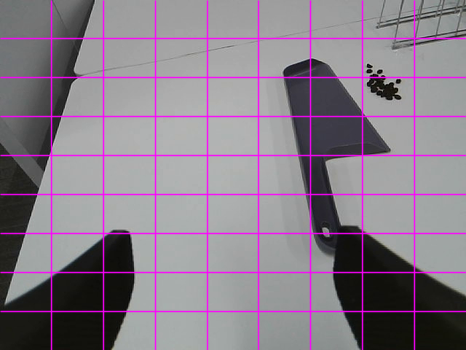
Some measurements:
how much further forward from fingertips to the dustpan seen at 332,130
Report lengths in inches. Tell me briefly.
14.6 inches more.
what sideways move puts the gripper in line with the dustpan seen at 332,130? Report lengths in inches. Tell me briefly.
Close to 5.6 inches to the right.
